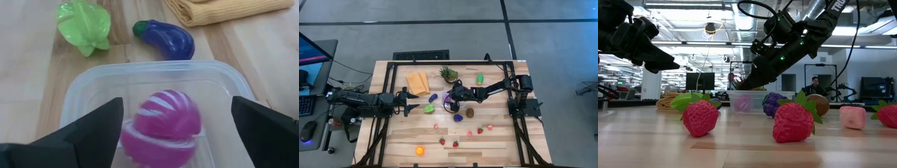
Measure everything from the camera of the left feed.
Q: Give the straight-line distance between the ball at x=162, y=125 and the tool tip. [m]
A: 0.020 m.
